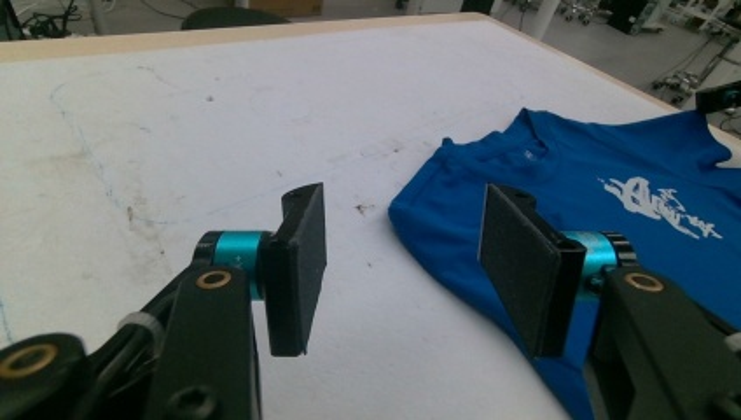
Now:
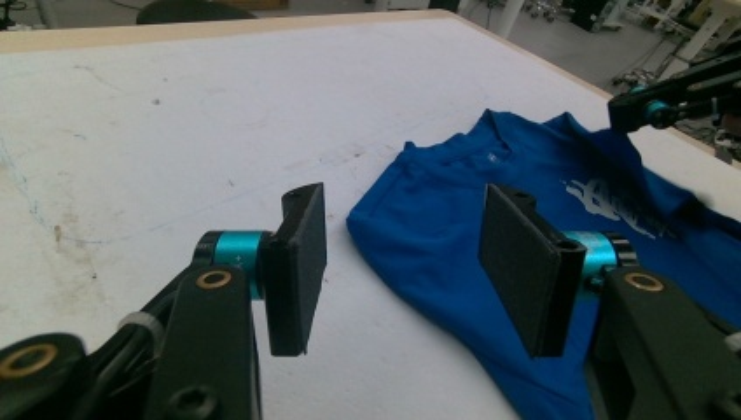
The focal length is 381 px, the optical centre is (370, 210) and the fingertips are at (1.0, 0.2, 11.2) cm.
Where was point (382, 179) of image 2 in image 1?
[421, 173]
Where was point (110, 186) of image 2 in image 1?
[173, 173]
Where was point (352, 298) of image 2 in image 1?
[393, 282]
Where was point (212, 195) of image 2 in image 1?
[262, 184]
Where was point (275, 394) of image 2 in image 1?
[324, 365]
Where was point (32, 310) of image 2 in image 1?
[112, 279]
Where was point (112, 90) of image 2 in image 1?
[171, 88]
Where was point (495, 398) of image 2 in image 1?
[532, 379]
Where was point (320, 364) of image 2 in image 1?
[365, 341]
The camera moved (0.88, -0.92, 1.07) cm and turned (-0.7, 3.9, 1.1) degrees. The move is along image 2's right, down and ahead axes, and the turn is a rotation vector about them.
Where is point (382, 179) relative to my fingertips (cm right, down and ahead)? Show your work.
In image 1: (421, 173)
Lens distortion: small
With the camera's turn undone = (421, 173) rotated by (0.7, -3.9, -1.1) degrees = (394, 168)
Parallax in x = 394 - 382 = 12 px
Pixels from centre = 394 - 370 = 24 px
Depth = (focal length * move right - pixels from centre * move ahead) / parallax = (381 * 0.88 - 24 * 1.07) / 12 = (335.28 - 25.68) / 12 = 309.6 / 12 = 25.8 cm
Right of the camera = (x - centre x) * depth / focal length = (382 - 370) * 25.8 / 381 = 0.8 cm
Down from the camera = (y - centre y) * depth / focal length = (179 - 210) * 25.8 / 381 = -2.1 cm
Offset = (right, down, depth) - fingertips = (0.8, -2.1, 25.8) - (1.0, 0.2, 11.2) = (-0.2, -2.3, 14.6) cm
Between the fingers? no
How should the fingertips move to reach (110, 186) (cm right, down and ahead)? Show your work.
In image 1: (173, 173)
Lens distortion: small
With the camera's turn undone = (173, 173) rotated by (0.7, -3.9, -1.1) degrees = (138, 171)
Parallax in x = 138 - 110 = 28 px
Pixels from centre = 138 - 370 = -232 px
Depth = (focal length * move right - pixels from centre * move ahead) / parallax = (381 * 0.88 - (-232) * 1.07) / 28 = (335.28 - (-248.24)) / 28 = 583.52 / 28 = 20.8 cm
Right of the camera = (x - centre x) * depth / focal length = (110 - 370) * 20.8 / 381 = -14.2 cm
Down from the camera = (y - centre y) * depth / focal length = (186 - 210) * 20.8 / 381 = -1.3 cm
Offset = (right, down, depth) - fingertips = (-14.2, -1.3, 20.8) - (1.0, 0.2, 11.2) = (-15.2, -1.5, 9.6) cm
Between the fingers? no
